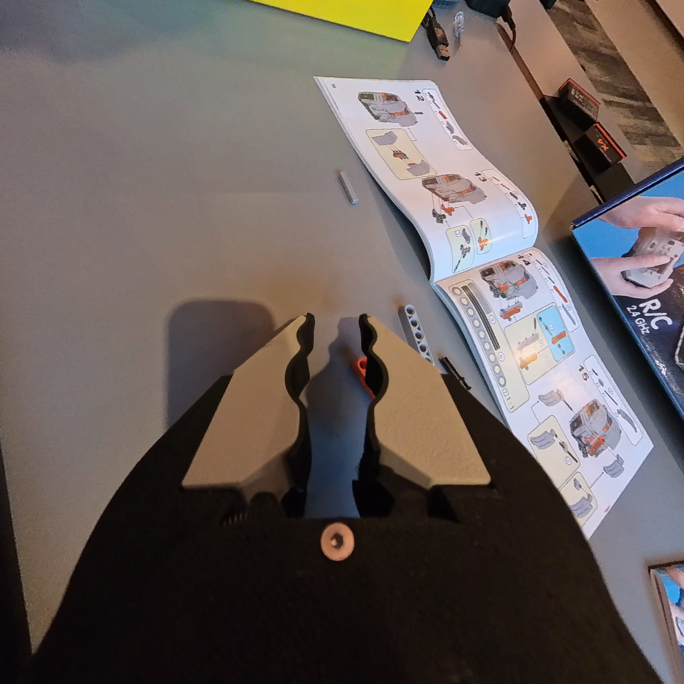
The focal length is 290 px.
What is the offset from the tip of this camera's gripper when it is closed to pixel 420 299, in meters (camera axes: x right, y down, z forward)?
(0.054, -0.015, 0.036)

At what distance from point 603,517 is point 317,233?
0.257m

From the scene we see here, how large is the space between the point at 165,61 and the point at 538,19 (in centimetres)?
56.7

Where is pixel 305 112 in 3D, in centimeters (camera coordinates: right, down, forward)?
(-2.6, -16.2, 20.3)

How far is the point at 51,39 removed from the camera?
153 mm

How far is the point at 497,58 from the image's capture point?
339 mm

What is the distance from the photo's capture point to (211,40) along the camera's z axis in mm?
192

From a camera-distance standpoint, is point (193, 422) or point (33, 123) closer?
point (193, 422)

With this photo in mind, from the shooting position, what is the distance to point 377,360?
10.1cm

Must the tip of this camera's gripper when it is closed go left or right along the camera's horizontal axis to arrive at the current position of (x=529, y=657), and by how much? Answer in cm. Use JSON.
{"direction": "right", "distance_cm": 2.7}

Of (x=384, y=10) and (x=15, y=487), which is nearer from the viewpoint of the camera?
(x=15, y=487)

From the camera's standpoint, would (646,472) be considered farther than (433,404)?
Yes

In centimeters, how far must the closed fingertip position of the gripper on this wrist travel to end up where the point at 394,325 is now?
4.1

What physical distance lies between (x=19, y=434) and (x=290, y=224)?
15.1 centimetres

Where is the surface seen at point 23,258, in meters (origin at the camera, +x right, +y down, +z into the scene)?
(-0.134, -0.035, 0.120)

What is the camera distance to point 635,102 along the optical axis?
2.798m

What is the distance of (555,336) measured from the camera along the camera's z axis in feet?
0.714

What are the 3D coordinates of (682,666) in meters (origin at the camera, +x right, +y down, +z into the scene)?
(0.201, 0.191, 0.169)

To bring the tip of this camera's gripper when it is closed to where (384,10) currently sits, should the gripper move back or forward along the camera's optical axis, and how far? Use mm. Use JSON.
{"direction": "forward", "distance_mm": 91}

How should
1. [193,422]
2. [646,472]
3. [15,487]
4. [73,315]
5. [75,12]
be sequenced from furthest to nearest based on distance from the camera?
1. [646,472]
2. [75,12]
3. [73,315]
4. [15,487]
5. [193,422]

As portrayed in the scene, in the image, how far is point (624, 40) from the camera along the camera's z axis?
323.4 cm

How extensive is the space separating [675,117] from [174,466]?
5273 mm

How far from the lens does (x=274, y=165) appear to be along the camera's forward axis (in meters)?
0.180

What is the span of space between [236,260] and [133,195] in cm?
5.8

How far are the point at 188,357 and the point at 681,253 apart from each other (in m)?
0.324

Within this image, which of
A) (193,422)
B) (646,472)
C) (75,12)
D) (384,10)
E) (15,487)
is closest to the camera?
(193,422)

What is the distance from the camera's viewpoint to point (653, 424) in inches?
9.22
